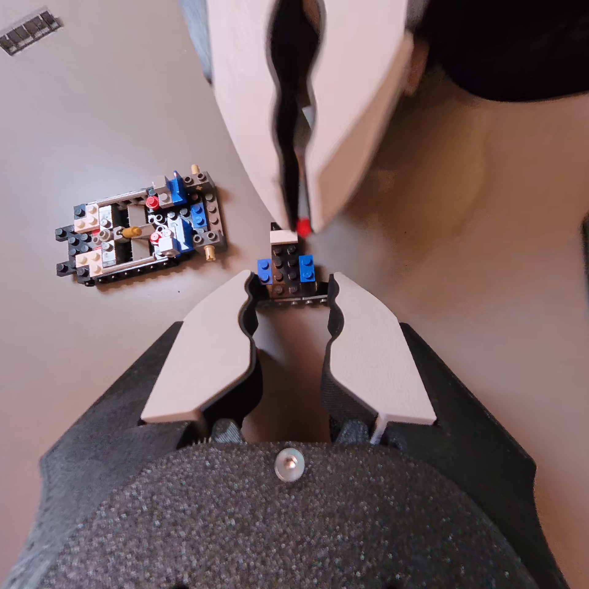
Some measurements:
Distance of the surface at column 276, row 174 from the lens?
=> It's roughly 0.084 m from the lens.
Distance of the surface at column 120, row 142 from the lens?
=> It's roughly 0.178 m from the lens.
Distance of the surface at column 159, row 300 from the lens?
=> It's roughly 0.152 m from the lens.
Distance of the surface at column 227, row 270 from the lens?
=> It's roughly 0.153 m from the lens.
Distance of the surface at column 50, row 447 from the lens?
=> It's roughly 0.137 m from the lens.
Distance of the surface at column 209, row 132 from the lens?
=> It's roughly 0.175 m from the lens.
